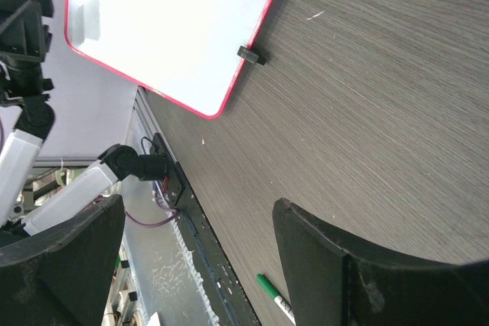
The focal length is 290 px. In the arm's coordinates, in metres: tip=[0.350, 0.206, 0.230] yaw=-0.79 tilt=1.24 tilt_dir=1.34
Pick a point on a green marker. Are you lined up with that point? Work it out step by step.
Green marker: pixel (262, 280)
Going straight down, the gripper lands at: (400, 192)
Gap right in the image ≈ -0.188 m
Gap up in the image ≈ -0.130 m
Image right, in the arm's axes = (cos(yaw), sin(yaw)) = (cos(-0.79), sin(-0.79)) = (0.704, -0.710)
Image up, in the arm's axes = (-sin(yaw), cos(yaw)) = (0.710, 0.704)
Move = gap right × image right + gap up × image up = -0.188 × (0.704, -0.710) + (-0.130) × (0.710, 0.704) = (-0.225, 0.042) m
New position = tip + move = (0.350, 0.206) + (-0.225, 0.042) = (0.125, 0.248) m
Length of the move = √((-0.225)² + 0.042²) = 0.229 m
Lined up (within 0.02 m)? 0.229 ≥ 0.02, so no
